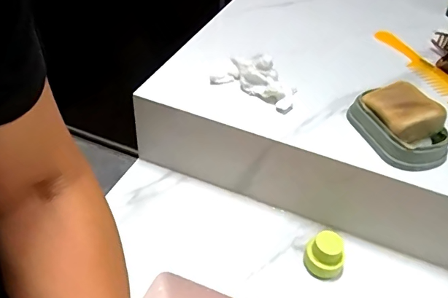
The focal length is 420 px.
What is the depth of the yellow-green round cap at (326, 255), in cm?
50.6
